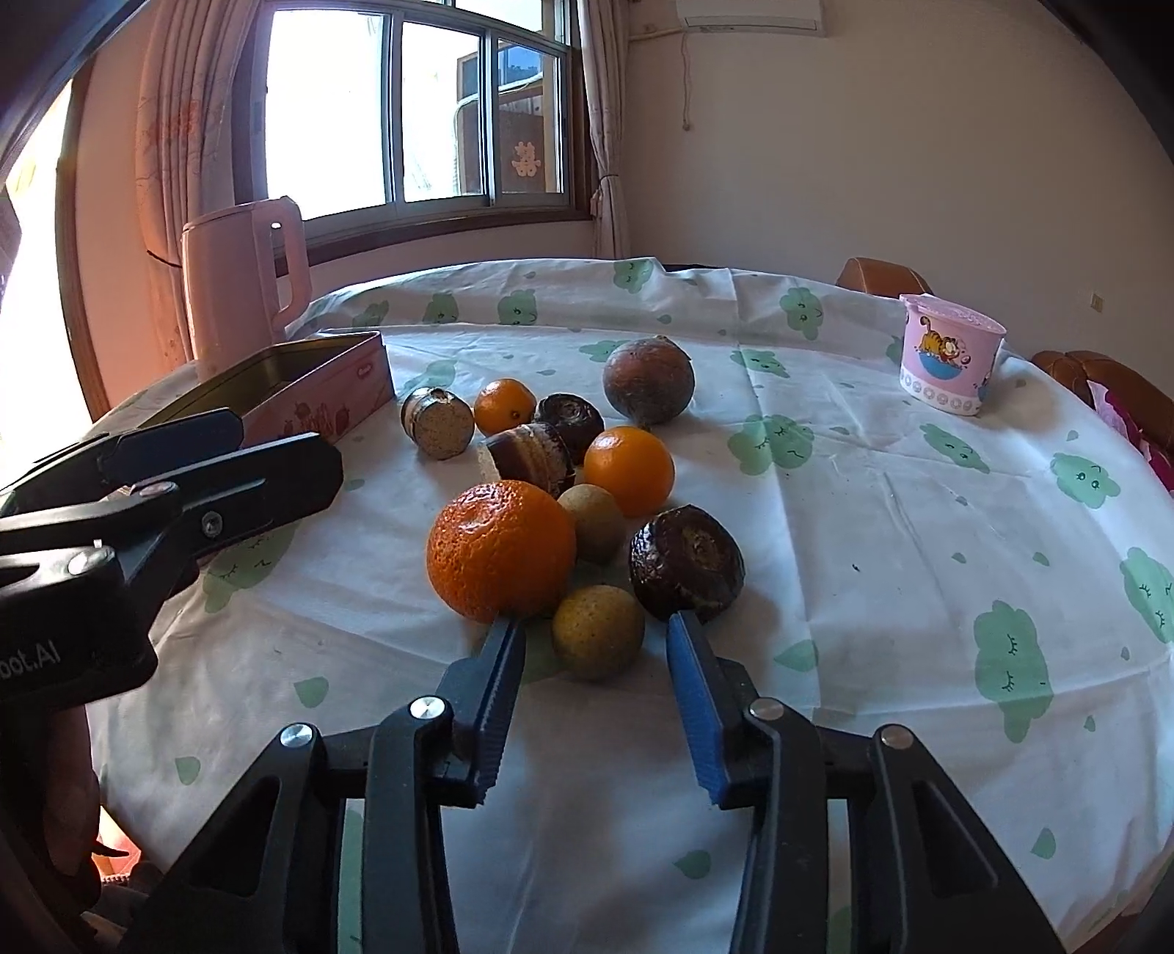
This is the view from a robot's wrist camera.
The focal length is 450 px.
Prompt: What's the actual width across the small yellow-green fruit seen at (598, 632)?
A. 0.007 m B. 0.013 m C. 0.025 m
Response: C. 0.025 m

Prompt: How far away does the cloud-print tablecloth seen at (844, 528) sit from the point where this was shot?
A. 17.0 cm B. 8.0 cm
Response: A. 17.0 cm

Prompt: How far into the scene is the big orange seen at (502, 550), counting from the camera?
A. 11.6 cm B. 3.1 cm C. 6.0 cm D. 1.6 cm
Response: A. 11.6 cm

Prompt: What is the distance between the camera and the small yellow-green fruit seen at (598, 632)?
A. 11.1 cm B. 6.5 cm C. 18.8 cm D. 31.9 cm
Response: A. 11.1 cm

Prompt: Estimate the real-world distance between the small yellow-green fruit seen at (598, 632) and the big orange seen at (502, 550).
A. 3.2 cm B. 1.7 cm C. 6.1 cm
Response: A. 3.2 cm

